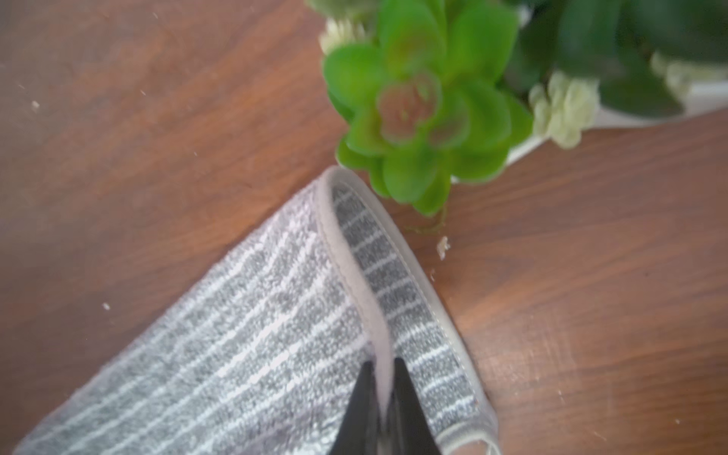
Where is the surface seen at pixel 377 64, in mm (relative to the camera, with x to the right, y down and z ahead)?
(2, -39, 65)

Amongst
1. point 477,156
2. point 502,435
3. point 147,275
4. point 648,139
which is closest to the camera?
point 477,156

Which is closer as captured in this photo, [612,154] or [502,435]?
[612,154]

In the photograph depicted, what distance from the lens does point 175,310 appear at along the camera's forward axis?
160mm

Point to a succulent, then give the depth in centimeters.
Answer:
(417, 106), 6.5 centimeters

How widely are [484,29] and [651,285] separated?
0.127 metres

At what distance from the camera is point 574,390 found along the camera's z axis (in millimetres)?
121

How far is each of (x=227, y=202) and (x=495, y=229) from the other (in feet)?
0.484

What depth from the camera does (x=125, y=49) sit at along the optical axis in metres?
0.155

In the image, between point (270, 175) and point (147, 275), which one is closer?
point (270, 175)

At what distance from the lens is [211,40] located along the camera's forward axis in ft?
0.472

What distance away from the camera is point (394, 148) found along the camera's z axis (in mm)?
70

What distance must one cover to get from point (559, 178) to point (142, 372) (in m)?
0.256

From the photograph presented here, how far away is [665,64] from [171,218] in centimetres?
22.3

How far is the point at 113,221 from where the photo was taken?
168mm

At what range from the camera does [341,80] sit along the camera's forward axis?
0.225 ft

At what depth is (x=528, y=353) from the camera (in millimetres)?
124

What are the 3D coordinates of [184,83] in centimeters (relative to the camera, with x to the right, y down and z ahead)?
(-10.9, -8.0, 14.9)
